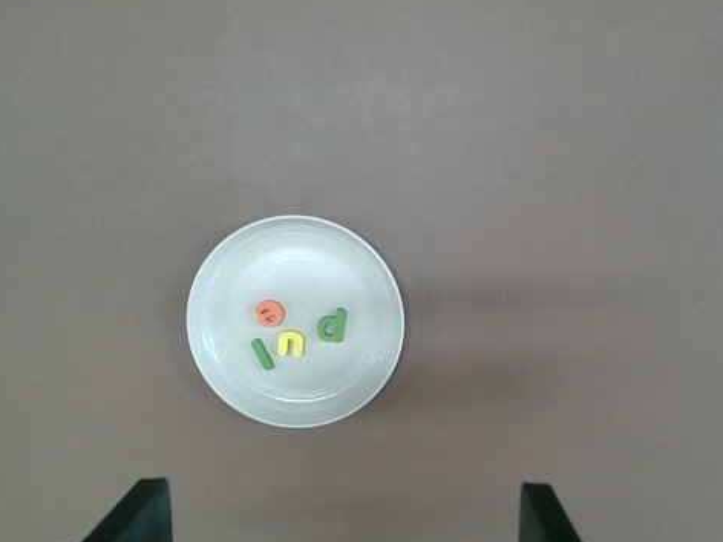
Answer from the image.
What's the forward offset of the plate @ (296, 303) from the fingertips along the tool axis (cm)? Estimated 39.5 cm.
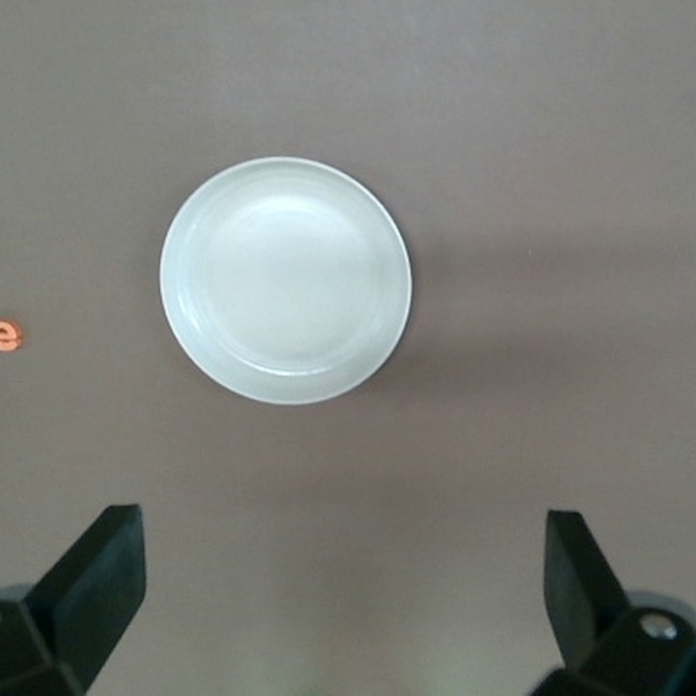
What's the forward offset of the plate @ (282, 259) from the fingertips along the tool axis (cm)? Estimated 39.4 cm.
